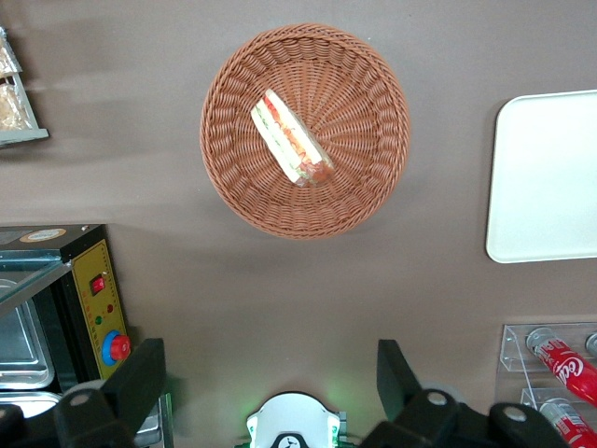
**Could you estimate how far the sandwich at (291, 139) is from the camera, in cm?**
Maybe 46.0 centimeters.

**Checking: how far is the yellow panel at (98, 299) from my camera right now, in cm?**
The yellow panel at (98, 299) sits about 58.3 centimeters away.

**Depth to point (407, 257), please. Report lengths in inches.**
Around 24.3 inches.

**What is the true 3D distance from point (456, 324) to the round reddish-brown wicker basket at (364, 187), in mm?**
Estimated: 319 millimeters.

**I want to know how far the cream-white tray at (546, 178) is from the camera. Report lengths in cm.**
It's about 56.6 centimeters away.

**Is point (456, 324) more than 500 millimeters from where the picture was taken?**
yes

